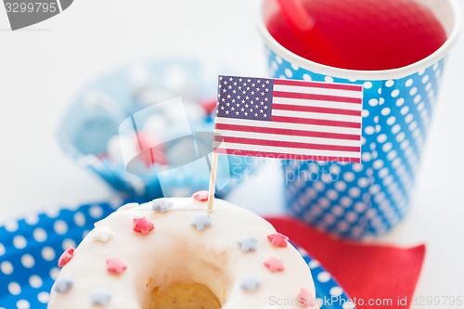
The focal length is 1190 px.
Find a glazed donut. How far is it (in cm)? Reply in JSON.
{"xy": [182, 262], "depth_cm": 35.3}
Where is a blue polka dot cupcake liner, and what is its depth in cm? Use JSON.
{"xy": [132, 98], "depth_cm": 45.0}
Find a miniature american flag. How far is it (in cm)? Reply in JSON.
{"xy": [288, 119], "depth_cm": 34.6}
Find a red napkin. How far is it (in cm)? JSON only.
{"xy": [361, 265], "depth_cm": 40.6}
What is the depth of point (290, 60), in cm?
37.5
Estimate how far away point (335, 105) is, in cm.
34.4
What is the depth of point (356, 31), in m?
0.407
